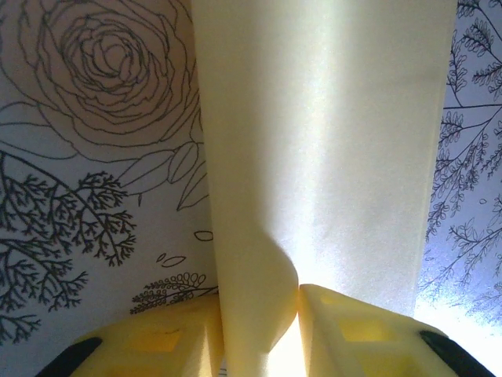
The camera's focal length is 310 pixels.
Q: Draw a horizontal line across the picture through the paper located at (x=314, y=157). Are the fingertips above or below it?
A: Below.
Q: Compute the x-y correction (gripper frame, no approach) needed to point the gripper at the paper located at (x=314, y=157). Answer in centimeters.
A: Right: 1.5 centimeters, up: 4.2 centimeters.
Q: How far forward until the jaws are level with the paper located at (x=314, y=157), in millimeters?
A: 13 millimeters.
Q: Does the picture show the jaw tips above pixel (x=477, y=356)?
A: Yes.
